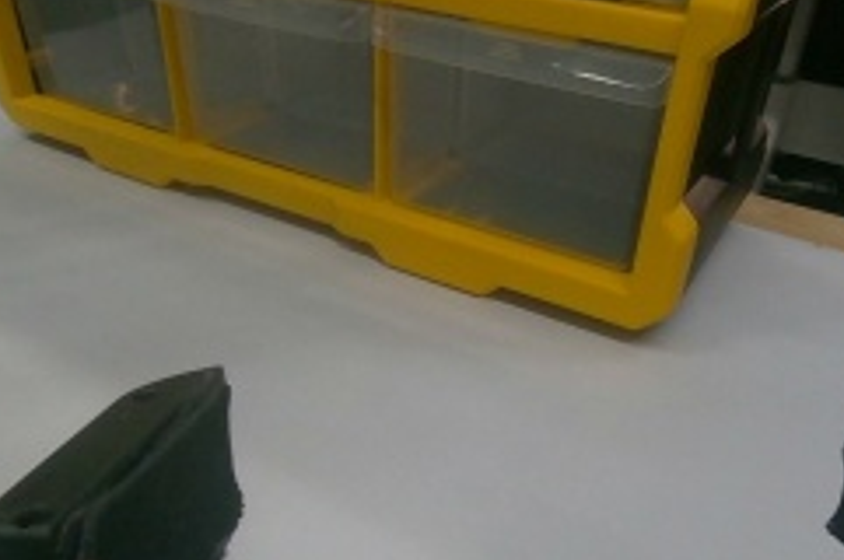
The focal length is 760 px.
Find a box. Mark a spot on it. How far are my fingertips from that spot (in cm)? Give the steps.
Where the fingertips would meet: at (521, 414), depth ≈ 11.2 cm
Box: at (527, 110), depth ≈ 28.3 cm
Ahead = object depth - fingertip depth = 28.3 - 11.2 = 17.1 cm
Right of the fingertips ≈ 1.6 cm
Down from the fingertips ≈ -10.3 cm
Distance = √(ahead² + right² + down²) = √(17.1² + 1.6² + (-10.3)²) = 20.0 cm
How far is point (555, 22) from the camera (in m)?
0.255
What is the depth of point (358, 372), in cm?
27.7
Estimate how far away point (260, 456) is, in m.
0.240
